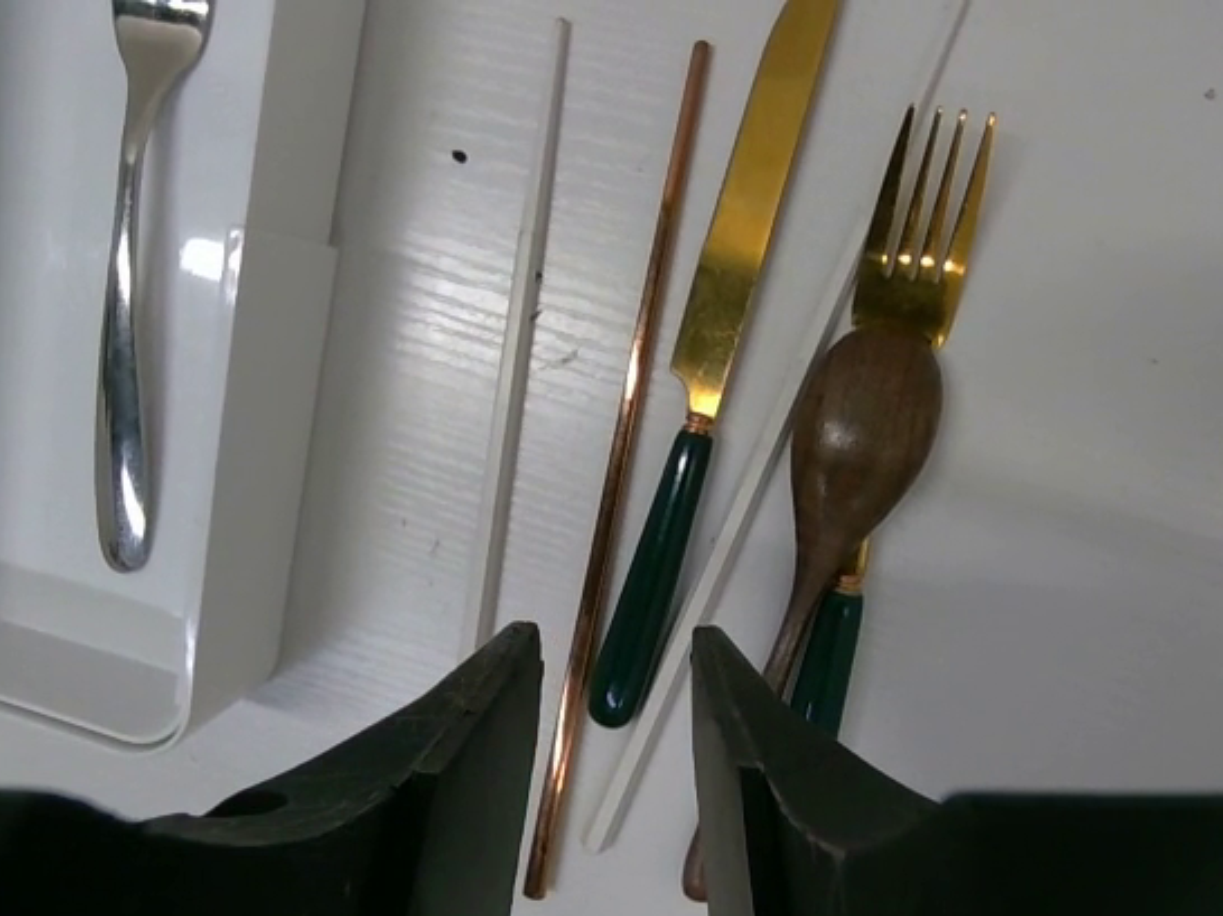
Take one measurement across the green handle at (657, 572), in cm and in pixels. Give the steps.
True size ≈ 8.1 cm
Opposite edges: (604, 725), (706, 436)
Apparent size = √((706 - 604)² + (725 - 436)²) = 306 px
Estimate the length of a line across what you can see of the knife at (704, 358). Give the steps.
True size ≈ 1.4 cm
Opposite edges: (675, 350), (731, 366)
Apparent size = √((731 - 675)² + (366 - 350)²) = 58 px
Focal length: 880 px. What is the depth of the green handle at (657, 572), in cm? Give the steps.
Depth = focal length × true size / apparent size = 880 × 8.1 / 306 = 23.3 cm
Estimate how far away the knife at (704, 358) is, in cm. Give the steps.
Depth = focal length × true size / apparent size = 880 × 1.4 / 58 = 21.2 cm
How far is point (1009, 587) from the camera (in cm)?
21.8
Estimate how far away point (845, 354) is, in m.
0.20
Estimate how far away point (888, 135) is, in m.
0.20
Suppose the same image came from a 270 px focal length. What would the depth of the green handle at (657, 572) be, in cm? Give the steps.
Depth = focal length × true size / apparent size = 270 × 8.1 / 306 = 7.1 cm
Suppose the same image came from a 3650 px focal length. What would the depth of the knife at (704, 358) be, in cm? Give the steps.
Depth = focal length × true size / apparent size = 3650 × 1.4 / 58 = 88.1 cm
